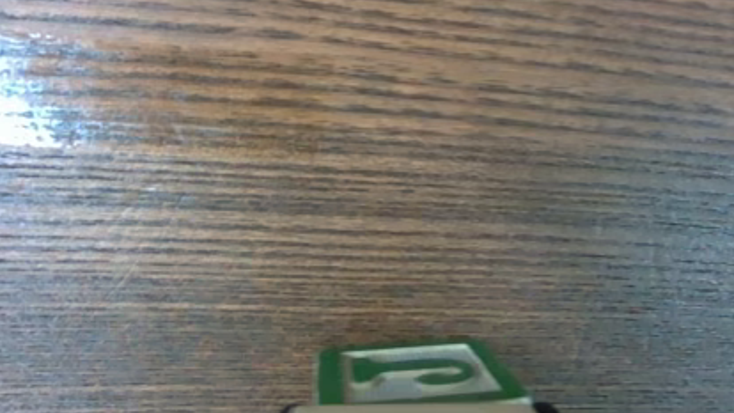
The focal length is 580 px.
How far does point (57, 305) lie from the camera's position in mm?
102

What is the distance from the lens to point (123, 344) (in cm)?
10.3

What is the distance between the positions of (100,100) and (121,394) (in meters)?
0.051

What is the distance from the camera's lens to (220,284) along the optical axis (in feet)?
0.339

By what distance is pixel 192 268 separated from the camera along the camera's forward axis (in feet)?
0.337

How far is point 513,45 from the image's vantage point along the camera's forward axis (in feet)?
0.339

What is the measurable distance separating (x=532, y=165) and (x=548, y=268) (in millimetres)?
20

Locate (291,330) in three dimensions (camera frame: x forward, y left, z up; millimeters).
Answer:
(104, 13, -22)

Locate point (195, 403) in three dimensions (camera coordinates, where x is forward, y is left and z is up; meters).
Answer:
(0.104, 0.030, -0.035)

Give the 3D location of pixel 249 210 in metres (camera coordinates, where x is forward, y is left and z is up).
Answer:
(0.103, 0.020, -0.001)

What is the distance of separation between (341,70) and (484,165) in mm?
31

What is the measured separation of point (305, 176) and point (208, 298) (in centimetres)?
2.7

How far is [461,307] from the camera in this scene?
0.106 metres

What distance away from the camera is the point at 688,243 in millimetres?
107

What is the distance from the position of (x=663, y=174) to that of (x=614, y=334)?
0.107 feet

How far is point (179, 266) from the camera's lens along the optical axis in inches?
4.04

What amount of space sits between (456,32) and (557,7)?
19mm

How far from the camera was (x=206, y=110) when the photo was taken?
0.101 meters
